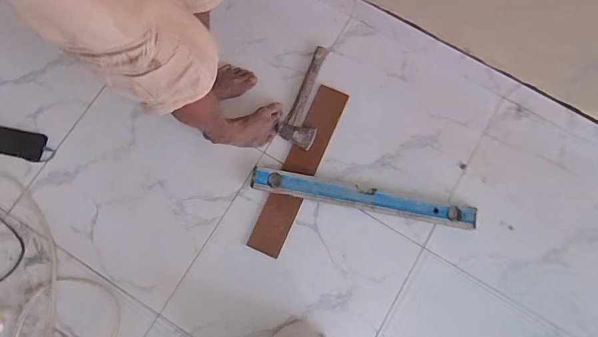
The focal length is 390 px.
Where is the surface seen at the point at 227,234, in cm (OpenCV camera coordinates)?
(-18.7, 17.3, 102.3)

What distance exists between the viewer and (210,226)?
40.36 inches

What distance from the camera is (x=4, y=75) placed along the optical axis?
110.6 cm

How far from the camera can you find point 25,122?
1.083 m

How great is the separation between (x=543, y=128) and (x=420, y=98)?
0.327 m

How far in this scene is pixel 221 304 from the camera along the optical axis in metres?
0.985

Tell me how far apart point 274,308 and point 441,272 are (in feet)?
1.438

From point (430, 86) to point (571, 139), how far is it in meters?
0.379

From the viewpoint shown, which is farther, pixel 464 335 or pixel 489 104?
pixel 489 104

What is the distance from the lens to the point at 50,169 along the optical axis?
1.065 meters

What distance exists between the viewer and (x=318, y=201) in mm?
1036

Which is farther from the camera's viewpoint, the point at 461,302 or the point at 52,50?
the point at 52,50

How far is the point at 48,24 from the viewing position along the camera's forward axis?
49.3 cm

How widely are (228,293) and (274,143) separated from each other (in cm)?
40.8

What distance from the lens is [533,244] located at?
3.356ft

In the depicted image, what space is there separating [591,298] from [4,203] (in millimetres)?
1522

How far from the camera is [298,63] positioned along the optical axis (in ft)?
3.768

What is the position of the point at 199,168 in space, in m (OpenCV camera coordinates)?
(-0.268, 0.001, 1.054)

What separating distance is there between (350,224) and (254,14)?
66.4 centimetres

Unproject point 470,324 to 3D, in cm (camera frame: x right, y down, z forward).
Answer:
(43.0, 39.2, 98.4)
